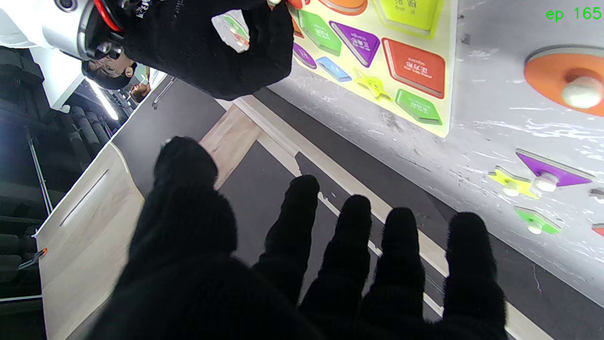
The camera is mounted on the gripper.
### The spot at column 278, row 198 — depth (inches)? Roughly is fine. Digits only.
28

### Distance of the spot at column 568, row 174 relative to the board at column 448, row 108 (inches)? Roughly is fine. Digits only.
3

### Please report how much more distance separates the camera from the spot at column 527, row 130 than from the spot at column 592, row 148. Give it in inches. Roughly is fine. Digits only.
1

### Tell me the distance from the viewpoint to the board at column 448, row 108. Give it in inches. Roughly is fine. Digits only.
8

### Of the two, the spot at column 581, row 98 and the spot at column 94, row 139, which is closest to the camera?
spot at column 581, row 98

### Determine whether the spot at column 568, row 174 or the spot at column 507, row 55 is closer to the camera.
spot at column 507, row 55

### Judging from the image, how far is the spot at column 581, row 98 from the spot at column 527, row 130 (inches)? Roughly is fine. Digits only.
2

